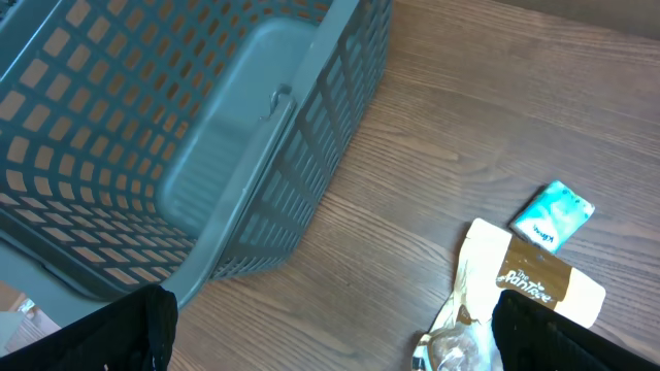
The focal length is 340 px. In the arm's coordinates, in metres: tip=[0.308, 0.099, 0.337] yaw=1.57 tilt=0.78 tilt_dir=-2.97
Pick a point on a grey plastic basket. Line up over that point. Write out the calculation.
Grey plastic basket: pixel (206, 155)
Where the gripper would land: (375, 295)
Offset right in the image ≈ -0.241 m
Offset up in the image ≈ 0.197 m
Image right, in the arm's axes = (cos(yaw), sin(yaw)) = (cos(1.57), sin(1.57)) = (0.001, 1.000)
Image up, in the arm's axes = (-sin(yaw), cos(yaw)) = (-1.000, 0.001)
Move = offset right · image right + offset up · image up = -0.241 · (0.001, 1.000) + 0.197 · (-1.000, 0.001) = (-0.197, -0.241) m
New position = tip + move = (0.308, 0.099) + (-0.197, -0.241) = (0.111, -0.142) m
Length of the move = √((-0.197)² + (-0.241)²) = 0.311 m
Lined up to begin with (within 0.02 m)? 0.311 ≥ 0.02, so no
